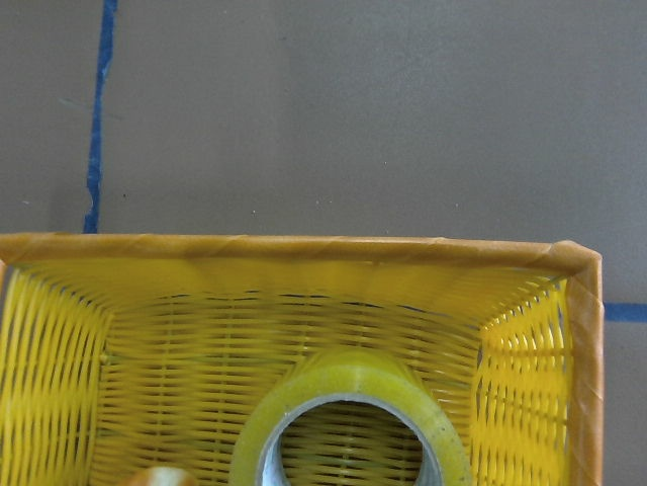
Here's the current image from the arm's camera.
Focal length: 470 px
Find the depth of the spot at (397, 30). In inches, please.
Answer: approximately 11.0in
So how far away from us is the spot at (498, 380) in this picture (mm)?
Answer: approximately 237mm
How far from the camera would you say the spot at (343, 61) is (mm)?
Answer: approximately 282mm
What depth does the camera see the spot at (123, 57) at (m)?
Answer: approximately 0.299m
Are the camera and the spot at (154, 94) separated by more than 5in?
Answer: yes
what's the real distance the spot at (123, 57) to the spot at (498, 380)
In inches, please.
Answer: approximately 11.6in
